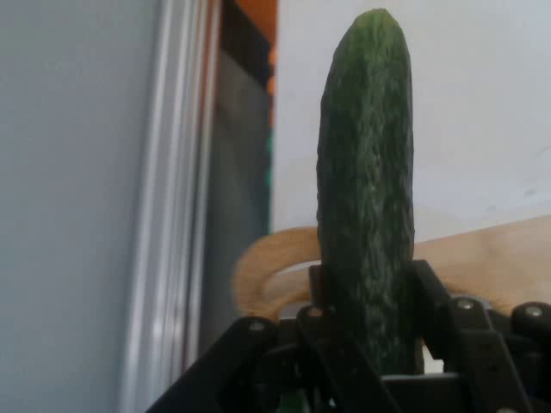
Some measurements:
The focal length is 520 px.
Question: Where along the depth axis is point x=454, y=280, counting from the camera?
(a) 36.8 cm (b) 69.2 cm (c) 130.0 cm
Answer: a

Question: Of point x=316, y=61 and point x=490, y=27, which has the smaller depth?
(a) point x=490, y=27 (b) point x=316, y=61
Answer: a

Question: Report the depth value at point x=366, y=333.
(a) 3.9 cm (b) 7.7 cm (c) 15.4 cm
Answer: c

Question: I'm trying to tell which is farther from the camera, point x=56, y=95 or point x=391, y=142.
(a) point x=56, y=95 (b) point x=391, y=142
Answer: a

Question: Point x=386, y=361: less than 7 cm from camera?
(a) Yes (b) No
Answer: b

